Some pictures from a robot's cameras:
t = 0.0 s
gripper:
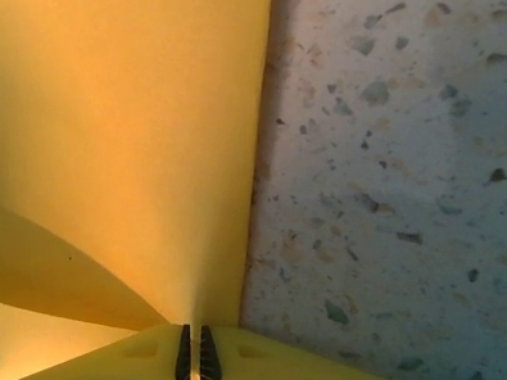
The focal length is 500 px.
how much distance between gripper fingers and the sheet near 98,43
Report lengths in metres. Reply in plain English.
approx 0.059 m
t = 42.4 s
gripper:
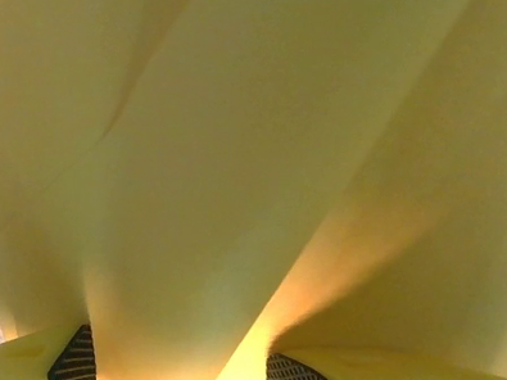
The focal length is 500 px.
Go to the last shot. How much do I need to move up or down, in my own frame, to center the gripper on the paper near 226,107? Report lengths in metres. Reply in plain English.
You need 0.050 m up.
